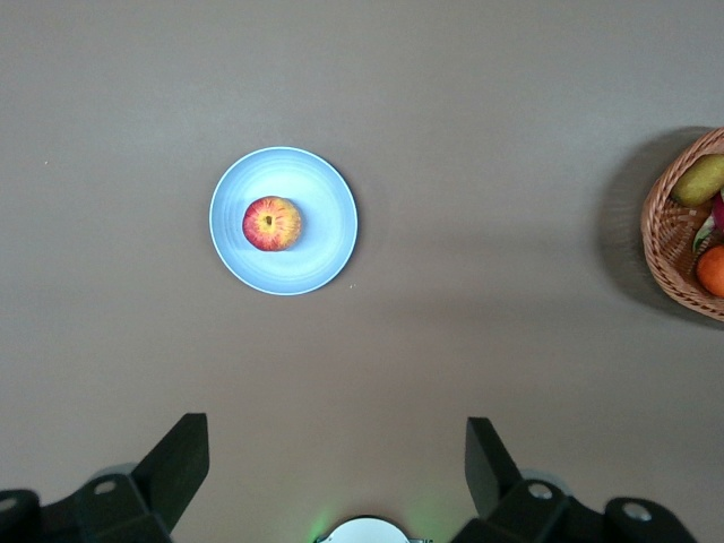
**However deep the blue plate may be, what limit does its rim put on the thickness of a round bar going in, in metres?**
0.186

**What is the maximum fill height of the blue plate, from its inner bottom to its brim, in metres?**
0.016

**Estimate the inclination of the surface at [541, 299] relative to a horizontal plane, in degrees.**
0

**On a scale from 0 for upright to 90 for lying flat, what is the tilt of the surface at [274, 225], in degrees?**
84

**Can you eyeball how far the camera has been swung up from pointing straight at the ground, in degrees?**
12

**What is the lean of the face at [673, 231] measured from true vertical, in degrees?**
86

